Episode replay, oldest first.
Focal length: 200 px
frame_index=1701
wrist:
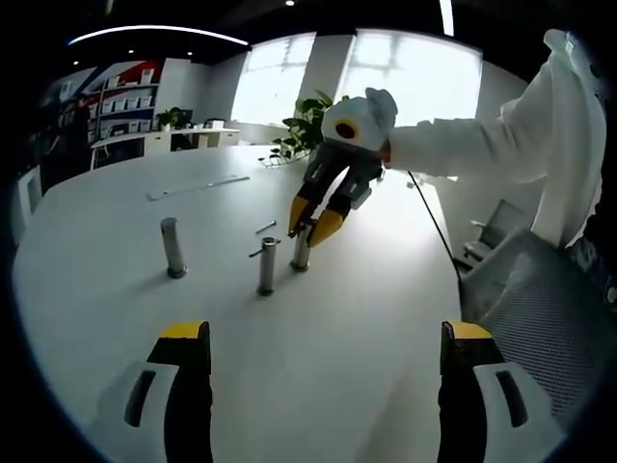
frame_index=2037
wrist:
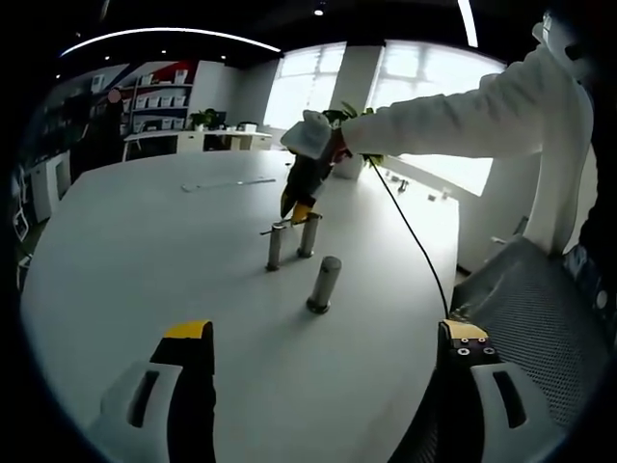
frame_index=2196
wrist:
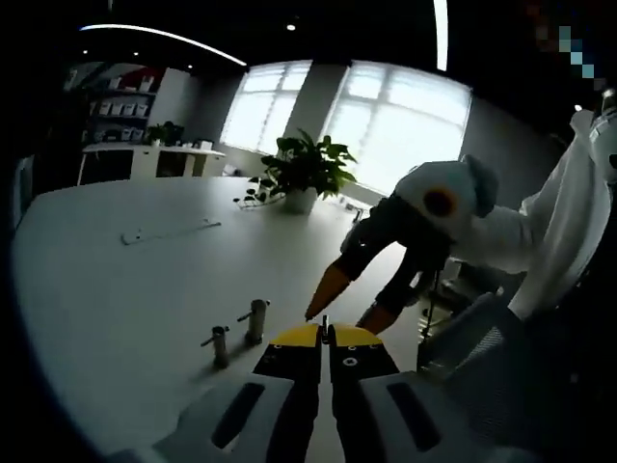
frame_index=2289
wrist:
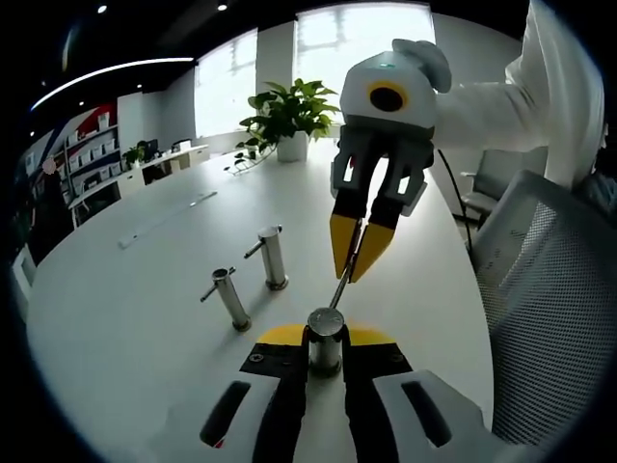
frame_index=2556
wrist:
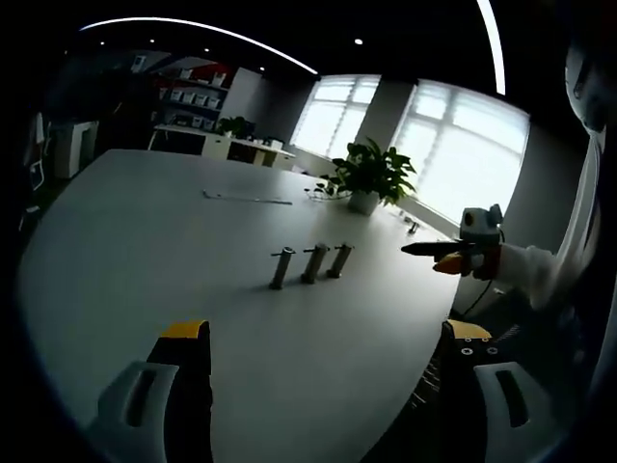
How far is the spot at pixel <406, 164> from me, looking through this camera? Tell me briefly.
Looks like 85.1 cm.

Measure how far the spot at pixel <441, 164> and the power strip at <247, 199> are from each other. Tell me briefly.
~245.5 cm

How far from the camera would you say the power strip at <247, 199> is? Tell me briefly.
Around 55.6 cm.

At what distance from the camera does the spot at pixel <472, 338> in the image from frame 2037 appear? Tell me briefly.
Looks like 7.4 cm.

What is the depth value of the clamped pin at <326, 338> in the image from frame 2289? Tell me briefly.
Depth: 10.0 cm.

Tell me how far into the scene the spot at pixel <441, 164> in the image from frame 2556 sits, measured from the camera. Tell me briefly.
213.6 cm or so.

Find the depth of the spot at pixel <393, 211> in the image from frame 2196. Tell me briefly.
18.0 cm, roughly.

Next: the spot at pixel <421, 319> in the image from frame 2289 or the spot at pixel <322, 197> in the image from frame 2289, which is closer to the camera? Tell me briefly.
The spot at pixel <421, 319> in the image from frame 2289.

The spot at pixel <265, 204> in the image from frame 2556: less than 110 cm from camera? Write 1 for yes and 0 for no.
1

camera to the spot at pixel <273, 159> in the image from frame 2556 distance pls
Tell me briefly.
Approximately 318.6 cm.

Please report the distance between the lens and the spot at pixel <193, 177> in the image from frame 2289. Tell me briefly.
I'd say 68.7 cm.

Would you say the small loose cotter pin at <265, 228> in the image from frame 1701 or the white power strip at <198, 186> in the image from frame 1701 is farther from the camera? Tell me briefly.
That would be the white power strip.

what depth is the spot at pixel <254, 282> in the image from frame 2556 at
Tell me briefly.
About 27.4 cm from the camera.

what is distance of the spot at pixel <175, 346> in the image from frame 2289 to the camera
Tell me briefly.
It's 13.2 cm away.

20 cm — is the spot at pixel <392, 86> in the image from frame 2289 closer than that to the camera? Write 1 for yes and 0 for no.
1

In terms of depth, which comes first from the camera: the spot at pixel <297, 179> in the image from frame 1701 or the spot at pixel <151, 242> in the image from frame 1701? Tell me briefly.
The spot at pixel <151, 242> in the image from frame 1701 is closer to the camera.

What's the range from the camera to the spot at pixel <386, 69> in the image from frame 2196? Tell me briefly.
201.3 cm, roughly.

